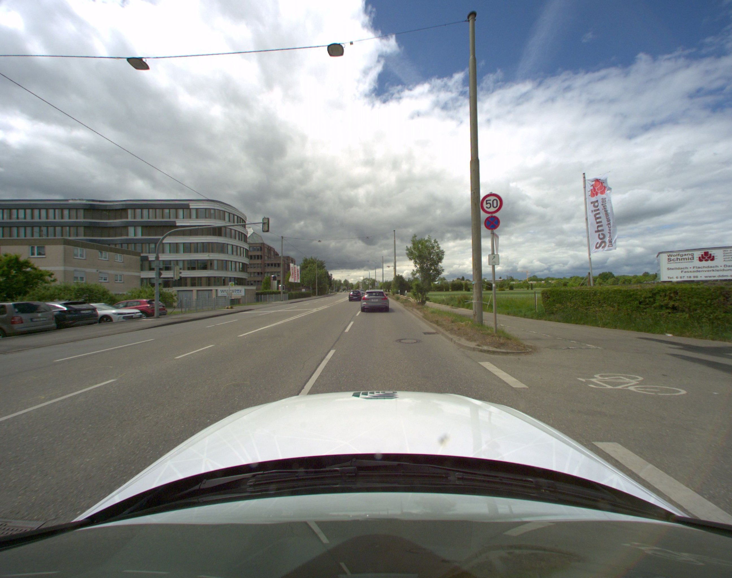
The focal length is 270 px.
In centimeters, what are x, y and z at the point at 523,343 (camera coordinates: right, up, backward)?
(464, -168, -833)

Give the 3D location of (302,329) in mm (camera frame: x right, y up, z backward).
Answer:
(-2643, -1613, -10543)

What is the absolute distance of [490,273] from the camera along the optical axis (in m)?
8.39

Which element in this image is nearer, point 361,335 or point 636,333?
point 361,335

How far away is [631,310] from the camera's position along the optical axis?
37.4ft

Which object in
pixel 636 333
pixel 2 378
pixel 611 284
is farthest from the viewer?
pixel 611 284

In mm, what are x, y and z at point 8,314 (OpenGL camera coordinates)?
(-14339, -1059, -10845)

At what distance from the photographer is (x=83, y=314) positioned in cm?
1389

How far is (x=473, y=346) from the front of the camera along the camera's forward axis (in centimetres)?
687

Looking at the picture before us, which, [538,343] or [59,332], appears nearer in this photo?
[538,343]

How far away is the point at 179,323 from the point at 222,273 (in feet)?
150

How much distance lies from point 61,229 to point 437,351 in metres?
79.6

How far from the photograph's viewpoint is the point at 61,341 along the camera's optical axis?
10.2 m

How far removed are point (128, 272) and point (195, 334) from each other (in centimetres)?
4237

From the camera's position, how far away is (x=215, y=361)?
19.6 ft

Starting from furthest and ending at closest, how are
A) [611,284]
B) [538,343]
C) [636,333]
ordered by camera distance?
[611,284]
[636,333]
[538,343]

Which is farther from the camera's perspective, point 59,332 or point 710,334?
point 59,332

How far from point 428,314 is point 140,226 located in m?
65.2

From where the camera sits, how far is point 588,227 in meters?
15.0

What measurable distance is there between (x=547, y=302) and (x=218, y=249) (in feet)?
192

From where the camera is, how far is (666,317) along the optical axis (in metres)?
10.1

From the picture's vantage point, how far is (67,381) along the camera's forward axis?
16.2 feet

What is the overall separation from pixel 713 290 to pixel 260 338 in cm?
1469
